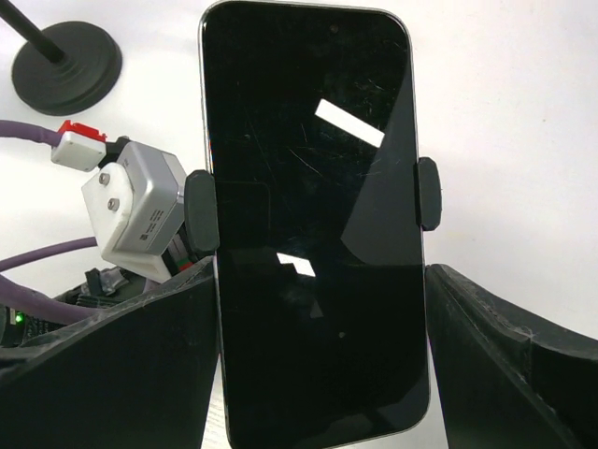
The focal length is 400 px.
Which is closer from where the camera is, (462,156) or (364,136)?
(364,136)

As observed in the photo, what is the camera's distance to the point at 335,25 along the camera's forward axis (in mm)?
128

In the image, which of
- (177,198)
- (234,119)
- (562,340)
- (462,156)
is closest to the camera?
(562,340)

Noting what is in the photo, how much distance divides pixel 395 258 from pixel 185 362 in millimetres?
69

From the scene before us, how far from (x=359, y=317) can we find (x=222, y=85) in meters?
0.082

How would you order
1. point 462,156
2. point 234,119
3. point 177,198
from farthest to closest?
point 462,156 → point 177,198 → point 234,119

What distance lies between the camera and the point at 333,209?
12.5 centimetres

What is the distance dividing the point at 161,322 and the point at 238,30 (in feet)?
0.288

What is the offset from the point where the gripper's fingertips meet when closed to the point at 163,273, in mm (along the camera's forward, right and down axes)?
(61, -79, 7)

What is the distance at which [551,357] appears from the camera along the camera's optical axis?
62mm

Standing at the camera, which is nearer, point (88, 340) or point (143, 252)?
point (88, 340)

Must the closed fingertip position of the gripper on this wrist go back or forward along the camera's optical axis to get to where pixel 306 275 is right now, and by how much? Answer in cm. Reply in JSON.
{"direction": "back", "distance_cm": 2.6}

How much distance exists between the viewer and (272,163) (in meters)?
0.123

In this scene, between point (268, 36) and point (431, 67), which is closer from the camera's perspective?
point (268, 36)

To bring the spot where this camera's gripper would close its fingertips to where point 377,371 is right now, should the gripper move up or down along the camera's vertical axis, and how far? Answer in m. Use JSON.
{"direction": "down", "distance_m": 0.029}

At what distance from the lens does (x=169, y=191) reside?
0.185 m

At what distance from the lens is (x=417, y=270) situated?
13.0 cm

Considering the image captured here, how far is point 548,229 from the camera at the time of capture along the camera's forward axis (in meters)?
0.326

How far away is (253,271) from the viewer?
121mm

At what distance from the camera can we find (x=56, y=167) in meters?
0.418

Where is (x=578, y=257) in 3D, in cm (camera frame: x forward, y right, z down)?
(31.5, 23.3, 2.8)

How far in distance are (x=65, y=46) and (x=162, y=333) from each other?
466mm

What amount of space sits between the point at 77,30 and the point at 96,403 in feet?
1.634

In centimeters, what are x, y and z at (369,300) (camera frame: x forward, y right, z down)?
(12.6, 2.2, 2.4)

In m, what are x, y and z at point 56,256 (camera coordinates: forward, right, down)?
(0.386, -0.221, 0.030)

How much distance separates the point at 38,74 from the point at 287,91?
0.428 metres

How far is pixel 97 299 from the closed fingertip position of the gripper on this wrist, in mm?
157
